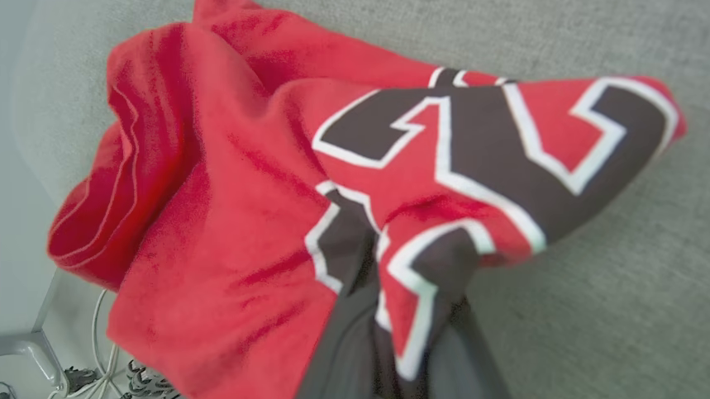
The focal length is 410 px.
**Question:** Which one is farther, camera-wise: the spot at pixel (297, 236) or the spot at pixel (574, 263)? Tell me briefly.
**Answer:** The spot at pixel (297, 236), by depth.

**Question:** Is it the case that the spot at pixel (358, 170) is closer to the camera than the garment at (216, 265)? (Y/N)
**Answer:** Y

**Question:** Compare the spot at pixel (649, 346) with the spot at pixel (197, 358): which one is closer to the camera? Tell me briefly.
**Answer:** The spot at pixel (649, 346) sits closer.

**Question:** Now find how far the garment at (216, 265) is from the spot at pixel (297, 236). Measure in centimeters. Tell me briefly.
**Answer:** About 3.6cm.

**Question:** What is the depth value of the spot at pixel (81, 163) (centimeters)? Tell me briefly.
**Answer:** Roughly 31.0cm from the viewpoint.

